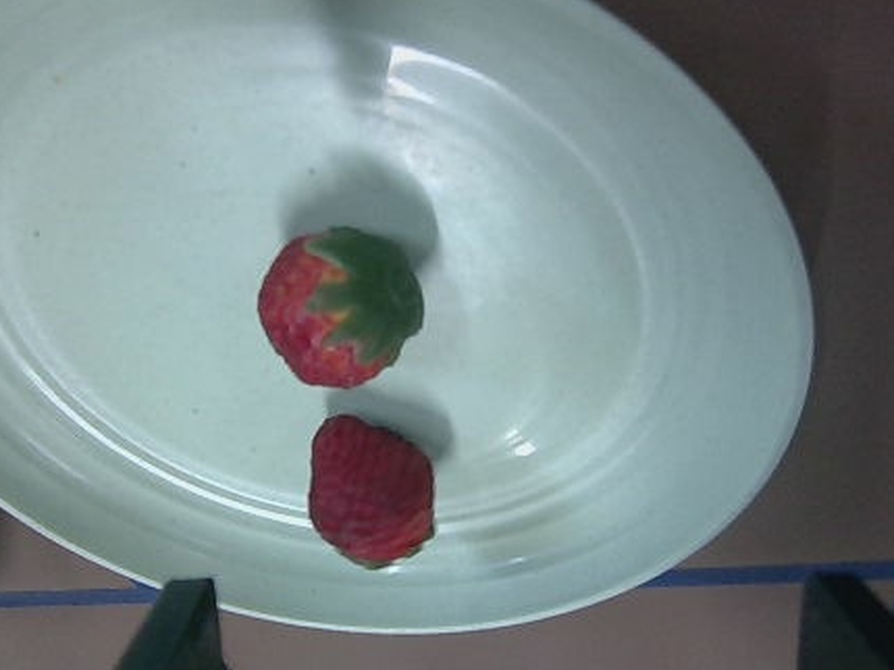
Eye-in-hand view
How far in front of the tool tip does the gripped strawberry at (373, 490) sit along the gripper's pointing direction, ignoring sideways offset? [inches] Roughly is fine. Format: JSON

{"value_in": 3}

The gripped strawberry at (373, 490) sideways from the fingers: how far? [inches] Roughly is fine. Format: JSON Count left as positive.

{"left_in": 1}

